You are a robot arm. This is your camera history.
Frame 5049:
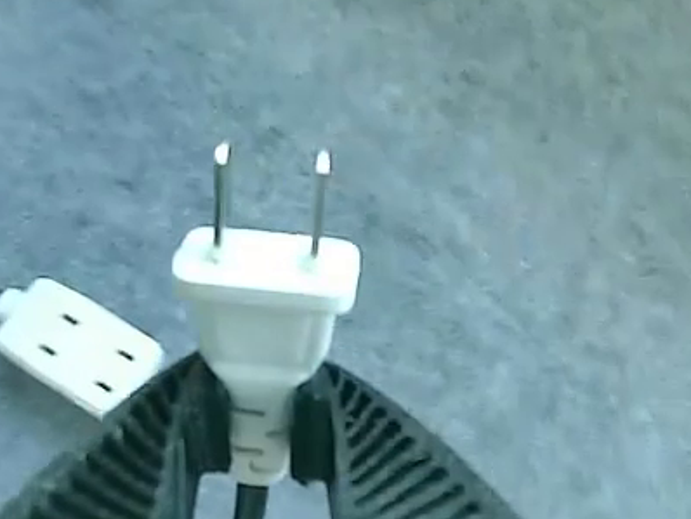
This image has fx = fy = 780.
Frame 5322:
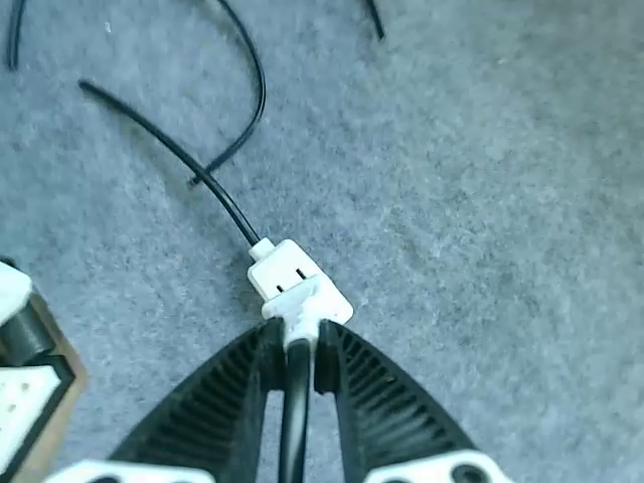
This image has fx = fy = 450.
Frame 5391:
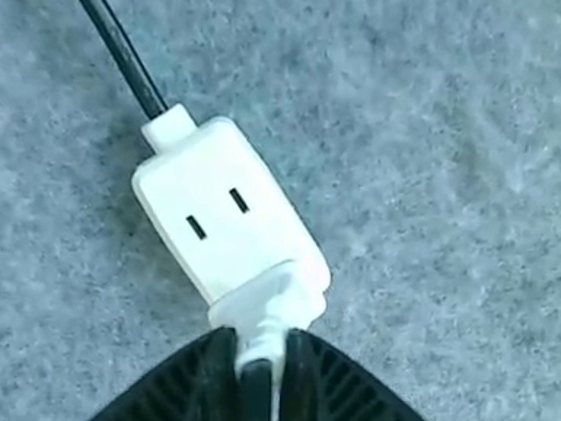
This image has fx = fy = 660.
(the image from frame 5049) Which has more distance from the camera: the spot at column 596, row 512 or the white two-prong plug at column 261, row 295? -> the spot at column 596, row 512
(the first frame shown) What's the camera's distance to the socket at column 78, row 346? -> 25.7 cm
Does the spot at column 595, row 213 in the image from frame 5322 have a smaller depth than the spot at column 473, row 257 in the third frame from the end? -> yes
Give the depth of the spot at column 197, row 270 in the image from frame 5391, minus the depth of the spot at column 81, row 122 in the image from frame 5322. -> -7.6 cm
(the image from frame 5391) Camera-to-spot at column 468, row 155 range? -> 17.3 cm
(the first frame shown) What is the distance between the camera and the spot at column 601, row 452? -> 28.3 cm
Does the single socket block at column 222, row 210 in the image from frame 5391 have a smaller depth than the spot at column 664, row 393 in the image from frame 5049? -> yes
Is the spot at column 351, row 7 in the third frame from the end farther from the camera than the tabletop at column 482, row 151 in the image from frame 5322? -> yes
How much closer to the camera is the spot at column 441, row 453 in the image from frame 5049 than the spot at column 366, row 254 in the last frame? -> 7.6 cm
